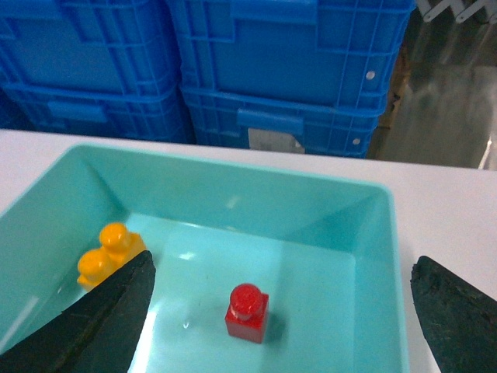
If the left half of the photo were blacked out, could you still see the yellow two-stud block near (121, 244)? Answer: No
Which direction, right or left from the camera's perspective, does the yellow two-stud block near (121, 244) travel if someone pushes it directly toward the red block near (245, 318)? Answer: Right
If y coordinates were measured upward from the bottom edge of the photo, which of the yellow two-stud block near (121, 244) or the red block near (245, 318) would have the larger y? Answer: The yellow two-stud block
